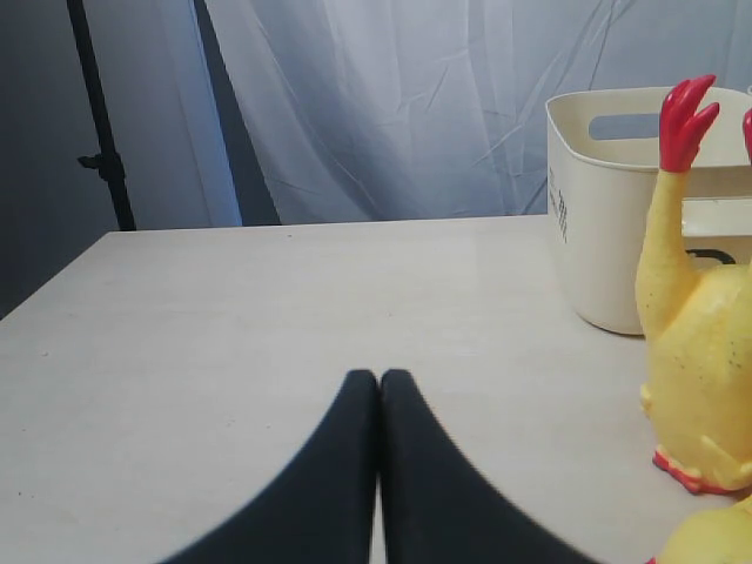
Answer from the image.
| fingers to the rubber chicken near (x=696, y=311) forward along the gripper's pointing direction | 16cm |
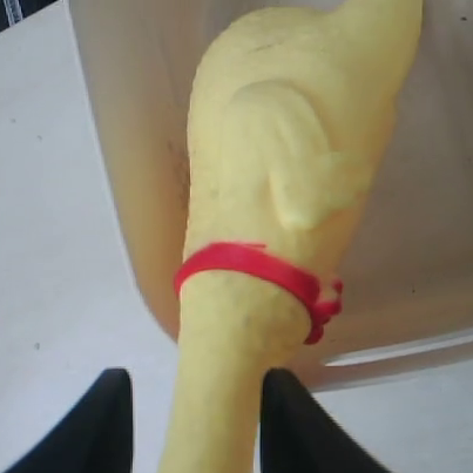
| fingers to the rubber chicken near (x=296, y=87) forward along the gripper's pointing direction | 8cm |
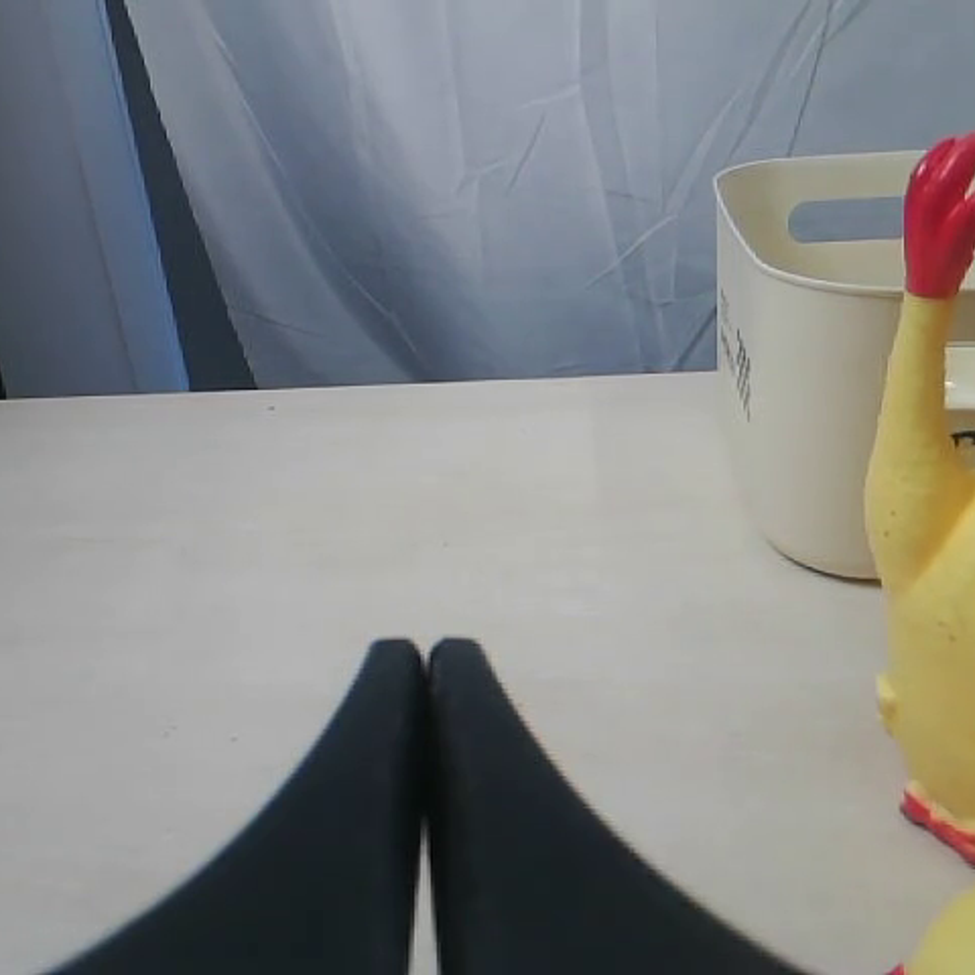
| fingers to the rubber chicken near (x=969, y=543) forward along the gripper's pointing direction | 16cm |
